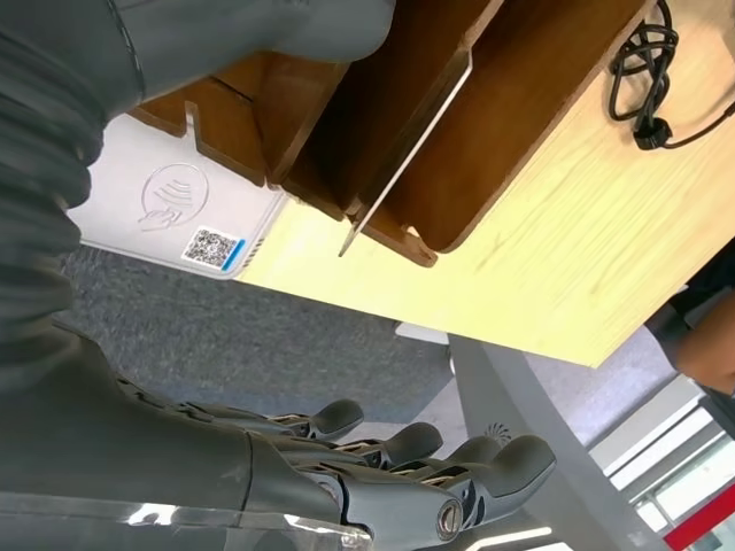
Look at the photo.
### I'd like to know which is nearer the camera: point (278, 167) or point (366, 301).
point (278, 167)

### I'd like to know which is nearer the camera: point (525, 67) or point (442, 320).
point (525, 67)

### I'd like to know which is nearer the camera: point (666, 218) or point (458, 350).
point (666, 218)

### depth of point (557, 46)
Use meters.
0.143 metres

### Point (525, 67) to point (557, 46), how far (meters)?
0.011 metres

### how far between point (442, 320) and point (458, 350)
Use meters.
1.152 metres

